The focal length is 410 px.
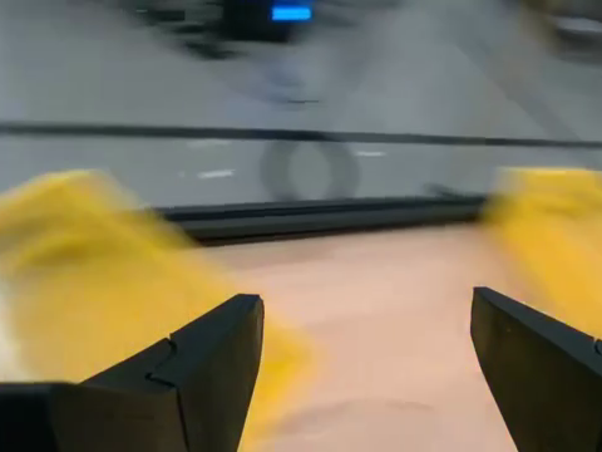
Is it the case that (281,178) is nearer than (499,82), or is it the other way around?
(281,178)

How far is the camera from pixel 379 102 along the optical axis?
2.151m

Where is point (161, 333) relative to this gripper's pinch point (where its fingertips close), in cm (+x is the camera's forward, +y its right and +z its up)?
(10.9, -9.1, -3.6)

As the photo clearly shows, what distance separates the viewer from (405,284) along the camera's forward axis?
0.287 meters

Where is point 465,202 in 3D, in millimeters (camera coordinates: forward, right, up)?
(336, 140, 20)

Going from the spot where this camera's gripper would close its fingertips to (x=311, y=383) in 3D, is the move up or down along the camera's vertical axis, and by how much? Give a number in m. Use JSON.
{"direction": "down", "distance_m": 0.067}

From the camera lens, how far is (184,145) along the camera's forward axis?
5.122 feet

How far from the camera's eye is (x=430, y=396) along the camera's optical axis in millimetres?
236

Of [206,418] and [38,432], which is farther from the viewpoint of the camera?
[206,418]

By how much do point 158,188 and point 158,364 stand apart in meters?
1.408

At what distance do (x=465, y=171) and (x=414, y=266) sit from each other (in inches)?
71.36

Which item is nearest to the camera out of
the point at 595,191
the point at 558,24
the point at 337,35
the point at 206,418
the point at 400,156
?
the point at 206,418

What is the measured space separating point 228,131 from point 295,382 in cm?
155.3

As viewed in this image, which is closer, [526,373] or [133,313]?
[526,373]

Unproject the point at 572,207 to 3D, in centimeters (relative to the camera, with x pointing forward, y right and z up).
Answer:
(36.3, 25.5, 1.7)

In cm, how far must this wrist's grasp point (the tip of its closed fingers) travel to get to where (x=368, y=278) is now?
17.8

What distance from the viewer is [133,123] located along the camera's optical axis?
1569 mm

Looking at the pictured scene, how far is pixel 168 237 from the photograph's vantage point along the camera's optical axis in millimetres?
250

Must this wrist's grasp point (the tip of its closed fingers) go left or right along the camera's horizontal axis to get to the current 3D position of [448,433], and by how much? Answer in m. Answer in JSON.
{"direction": "right", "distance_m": 0.067}

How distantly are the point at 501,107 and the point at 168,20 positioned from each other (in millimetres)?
2002

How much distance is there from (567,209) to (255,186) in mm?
1222

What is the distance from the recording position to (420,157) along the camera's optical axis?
1.908 meters

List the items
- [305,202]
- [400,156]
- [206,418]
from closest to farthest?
[206,418] < [305,202] < [400,156]

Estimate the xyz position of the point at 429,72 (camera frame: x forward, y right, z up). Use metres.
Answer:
(2.559, 0.827, 0.987)

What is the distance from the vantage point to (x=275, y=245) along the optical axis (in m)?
0.281

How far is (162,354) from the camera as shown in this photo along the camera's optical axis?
6.9 cm

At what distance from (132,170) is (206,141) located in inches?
12.16
